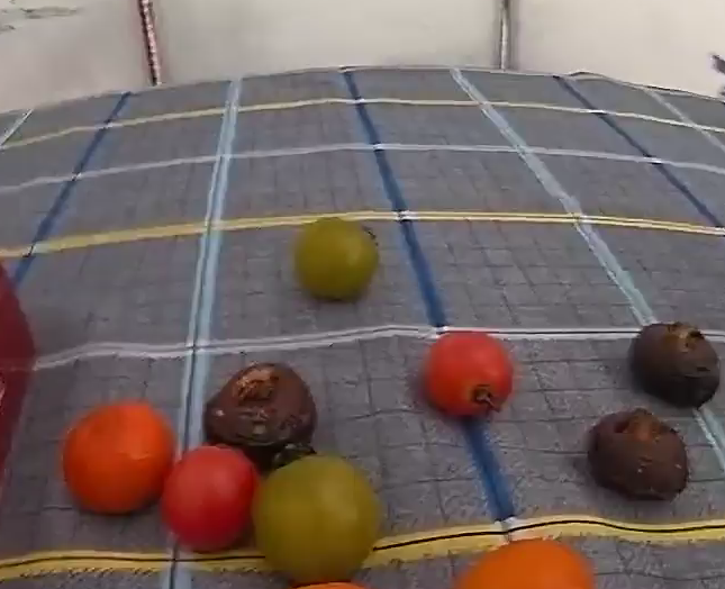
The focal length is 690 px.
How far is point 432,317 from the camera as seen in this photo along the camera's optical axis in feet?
1.168

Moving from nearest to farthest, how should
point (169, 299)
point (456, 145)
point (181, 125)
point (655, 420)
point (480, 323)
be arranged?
point (655, 420)
point (480, 323)
point (169, 299)
point (456, 145)
point (181, 125)

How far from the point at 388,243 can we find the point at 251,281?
0.307 ft

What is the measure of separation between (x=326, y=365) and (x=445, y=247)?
0.149 m

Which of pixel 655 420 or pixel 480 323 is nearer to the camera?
pixel 655 420

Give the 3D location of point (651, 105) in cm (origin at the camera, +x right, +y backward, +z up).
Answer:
(38.3, -84.9, 27.2)

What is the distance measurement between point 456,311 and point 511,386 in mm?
69

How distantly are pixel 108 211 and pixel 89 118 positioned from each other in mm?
357

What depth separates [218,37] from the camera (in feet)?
3.142

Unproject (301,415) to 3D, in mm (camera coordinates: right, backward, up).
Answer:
(-24, -266, -47)

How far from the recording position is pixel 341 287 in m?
0.361

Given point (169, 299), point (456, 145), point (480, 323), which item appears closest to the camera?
point (480, 323)

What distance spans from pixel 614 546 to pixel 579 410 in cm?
7.6

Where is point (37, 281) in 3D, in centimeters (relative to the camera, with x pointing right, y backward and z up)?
(-21.5, -43.2, 1.7)

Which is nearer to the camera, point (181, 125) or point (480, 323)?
point (480, 323)

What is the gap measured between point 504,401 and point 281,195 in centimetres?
30.2

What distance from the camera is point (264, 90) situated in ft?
2.828

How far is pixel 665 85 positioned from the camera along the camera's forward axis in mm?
996

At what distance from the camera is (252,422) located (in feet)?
0.843

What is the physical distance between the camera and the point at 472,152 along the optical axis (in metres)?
0.626

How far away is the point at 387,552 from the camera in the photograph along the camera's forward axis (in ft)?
0.717

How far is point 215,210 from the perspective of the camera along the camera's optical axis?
0.515 metres

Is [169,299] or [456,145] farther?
[456,145]
